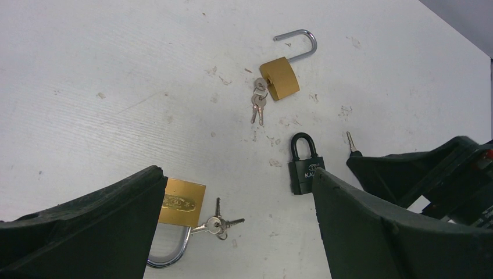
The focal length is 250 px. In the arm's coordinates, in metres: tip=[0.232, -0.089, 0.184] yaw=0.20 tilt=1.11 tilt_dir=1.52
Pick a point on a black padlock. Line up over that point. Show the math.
Black padlock: at (302, 167)
Going straight down, the gripper lands at: (177, 177)
Error right in the picture ≈ 0.168 m
Error up in the picture ≈ 0.018 m
Picture right, in the arm's axes = (cos(yaw), sin(yaw)) = (cos(0.20), sin(0.20)) = (0.980, 0.199)
Picture up, in the arm's axes = (-sin(yaw), cos(yaw)) = (-0.199, 0.980)
Move = error right × picture right + error up × picture up = 0.168 × (0.980, 0.199) + 0.018 × (-0.199, 0.980) = (0.161, 0.051) m
Goal = tip + move = (0.232, -0.089) + (0.161, 0.051) = (0.393, -0.038) m
Distance to move = √(0.161² + 0.051²) = 0.169 m
Lined up before moving (within 0.02 m)? 0.169 ≥ 0.02, so no
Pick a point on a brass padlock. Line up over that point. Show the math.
Brass padlock: at (276, 70)
Going straight down, the gripper lands at: (177, 177)
Error right in the picture ≈ 0.130 m
Error up in the picture ≈ 0.158 m
Picture right, in the arm's axes = (cos(yaw), sin(yaw)) = (cos(0.20), sin(0.20)) = (0.980, 0.199)
Picture up, in the arm's axes = (-sin(yaw), cos(yaw)) = (-0.199, 0.980)
Move = error right × picture right + error up × picture up = 0.130 × (0.980, 0.199) + 0.158 × (-0.199, 0.980) = (0.096, 0.181) m
Goal = tip + move = (0.232, -0.089) + (0.096, 0.181) = (0.328, 0.092) m
Distance to move = √(0.096² + 0.181²) = 0.205 m
Lined up before moving (within 0.02 m)? 0.205 ≥ 0.02, so no
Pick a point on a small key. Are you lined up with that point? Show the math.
Small key: at (211, 226)
Going straight down, the gripper lands at: (177, 177)
Error right in the picture ≈ 0.044 m
Error up in the picture ≈ -0.060 m
Picture right, in the arm's axes = (cos(yaw), sin(yaw)) = (cos(0.20), sin(0.20)) = (0.980, 0.199)
Picture up, in the arm's axes = (-sin(yaw), cos(yaw)) = (-0.199, 0.980)
Move = error right × picture right + error up × picture up = 0.044 × (0.980, 0.199) + (-0.060) × (-0.199, 0.980) = (0.055, -0.050) m
Goal = tip + move = (0.232, -0.089) + (0.055, -0.050) = (0.287, -0.139) m
Distance to move = √(0.055² + (-0.050)²) = 0.074 m
Lined up (within 0.02 m)? 0.074 ≥ 0.02, so no
